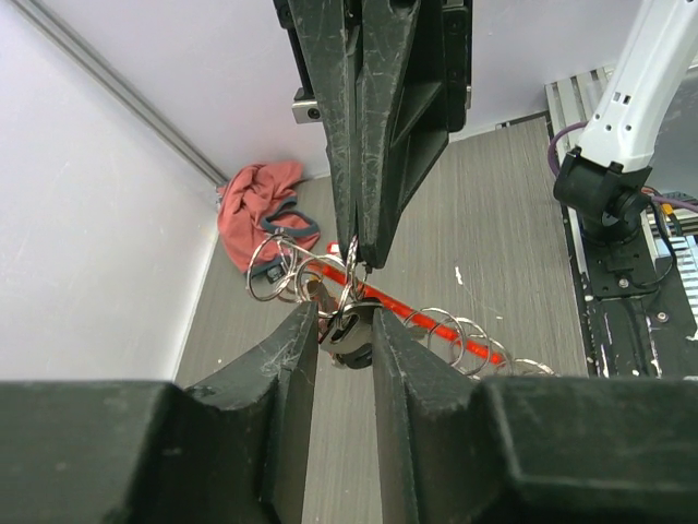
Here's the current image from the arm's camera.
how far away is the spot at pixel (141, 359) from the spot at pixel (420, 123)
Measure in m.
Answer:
They're about 0.778 m apart.
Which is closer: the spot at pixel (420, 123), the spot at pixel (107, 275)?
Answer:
The spot at pixel (420, 123) is in front.
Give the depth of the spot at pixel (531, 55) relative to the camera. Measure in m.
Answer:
It's about 0.689 m away.
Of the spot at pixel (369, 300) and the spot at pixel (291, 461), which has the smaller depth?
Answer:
Closer: the spot at pixel (291, 461)
